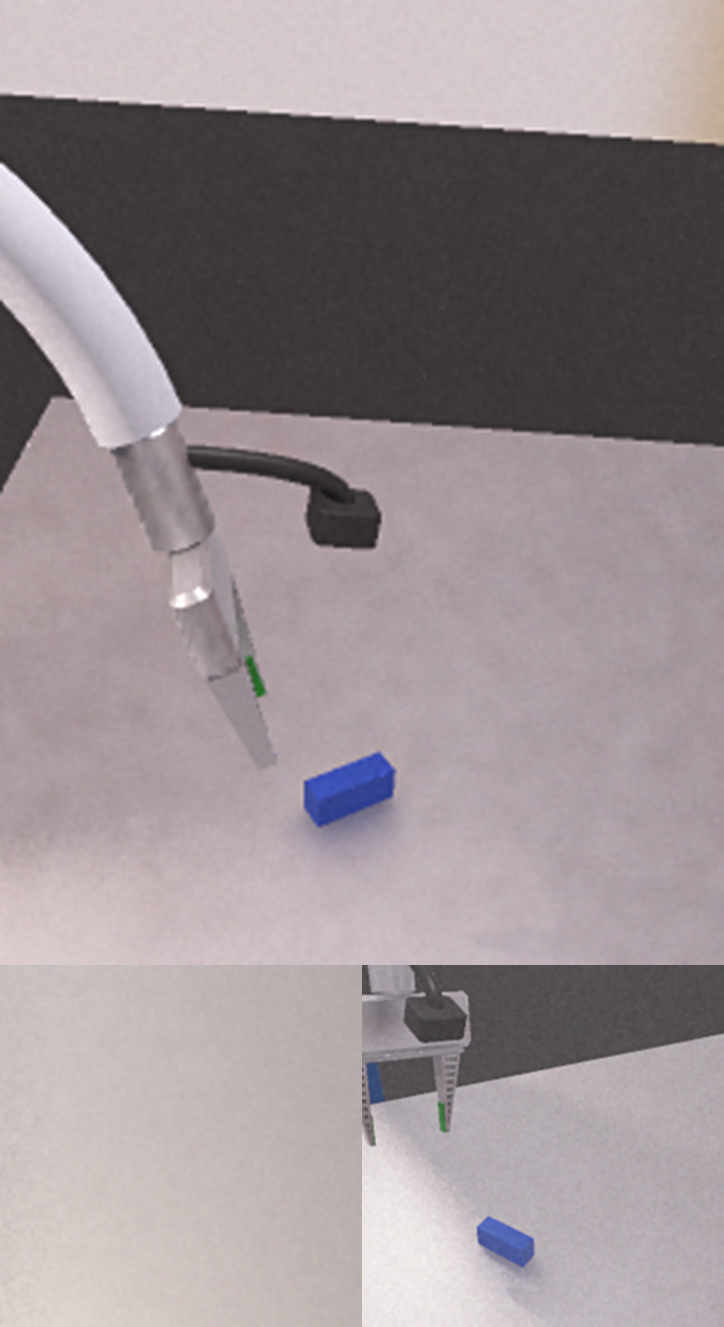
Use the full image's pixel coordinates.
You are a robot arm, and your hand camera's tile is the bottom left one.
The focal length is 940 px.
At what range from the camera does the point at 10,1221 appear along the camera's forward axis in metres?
0.281

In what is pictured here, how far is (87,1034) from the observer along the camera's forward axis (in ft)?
0.896

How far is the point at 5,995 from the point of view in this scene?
26.6 centimetres

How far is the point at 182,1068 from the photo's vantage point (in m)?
0.281

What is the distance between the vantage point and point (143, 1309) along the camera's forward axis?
296mm
